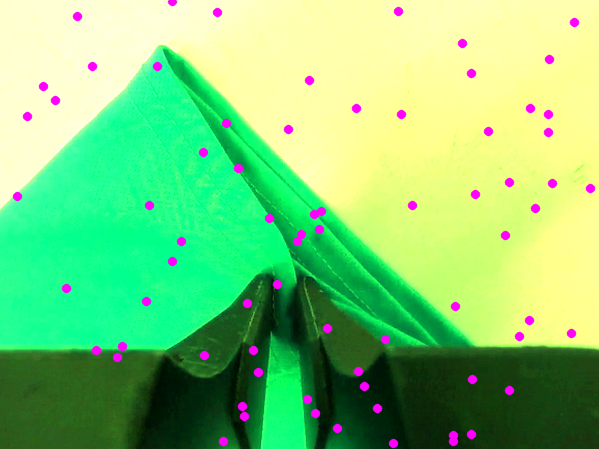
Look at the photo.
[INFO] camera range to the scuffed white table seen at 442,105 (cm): 14.2
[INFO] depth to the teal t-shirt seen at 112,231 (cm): 15.8
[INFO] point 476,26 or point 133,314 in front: point 476,26
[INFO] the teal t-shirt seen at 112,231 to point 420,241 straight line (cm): 11.7
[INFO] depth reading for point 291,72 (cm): 14.8
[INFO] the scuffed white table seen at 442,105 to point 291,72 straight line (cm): 5.5
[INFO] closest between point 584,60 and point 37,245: point 584,60
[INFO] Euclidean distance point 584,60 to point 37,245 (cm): 21.2
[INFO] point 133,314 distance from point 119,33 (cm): 11.1
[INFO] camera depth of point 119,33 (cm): 15.5
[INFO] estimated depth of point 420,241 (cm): 14.8
